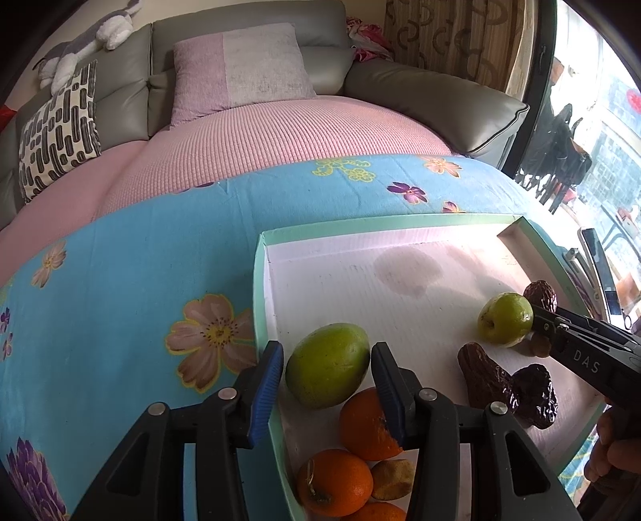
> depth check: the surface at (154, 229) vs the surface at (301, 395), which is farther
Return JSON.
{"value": "surface at (154, 229)"}
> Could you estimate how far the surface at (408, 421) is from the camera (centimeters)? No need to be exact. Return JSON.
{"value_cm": 7}
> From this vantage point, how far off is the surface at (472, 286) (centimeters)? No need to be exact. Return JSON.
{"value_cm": 18}
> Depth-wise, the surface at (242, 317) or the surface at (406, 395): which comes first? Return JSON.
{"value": "surface at (406, 395)"}
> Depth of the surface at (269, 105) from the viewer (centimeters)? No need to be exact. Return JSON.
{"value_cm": 47}
